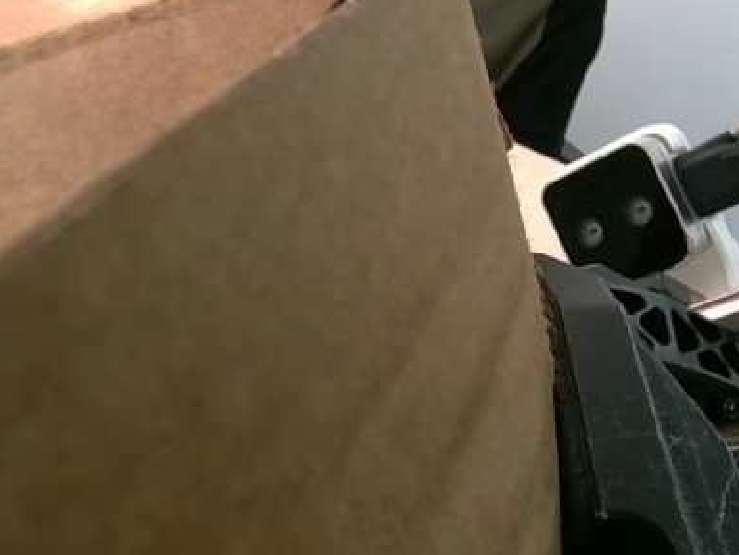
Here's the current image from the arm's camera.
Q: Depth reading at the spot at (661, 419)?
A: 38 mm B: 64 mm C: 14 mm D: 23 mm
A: B
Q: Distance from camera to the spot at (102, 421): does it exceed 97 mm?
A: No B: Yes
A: A
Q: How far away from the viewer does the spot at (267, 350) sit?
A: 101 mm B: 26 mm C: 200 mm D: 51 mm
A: D
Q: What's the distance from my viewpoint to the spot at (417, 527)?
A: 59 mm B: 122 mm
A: A
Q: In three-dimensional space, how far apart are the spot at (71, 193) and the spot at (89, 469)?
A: 15 mm.
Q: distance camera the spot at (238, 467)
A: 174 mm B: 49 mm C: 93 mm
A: B
